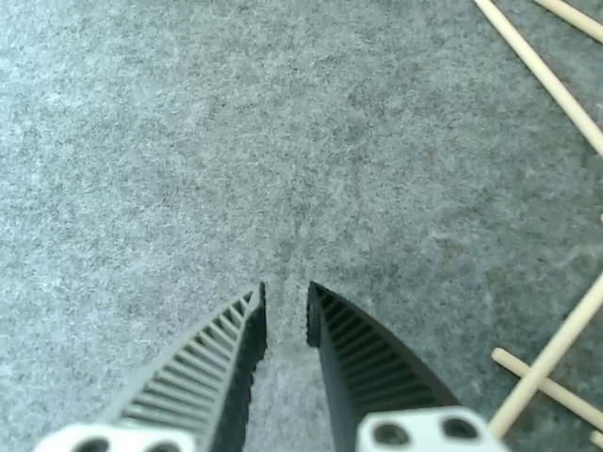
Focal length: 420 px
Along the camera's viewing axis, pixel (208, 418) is 80 millimeters out.
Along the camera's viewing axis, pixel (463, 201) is 184 millimeters out.
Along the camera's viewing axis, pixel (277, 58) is 215 millimeters out.
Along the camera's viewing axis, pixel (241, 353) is 100 millimeters out.
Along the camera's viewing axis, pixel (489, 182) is 185 millimeters out.
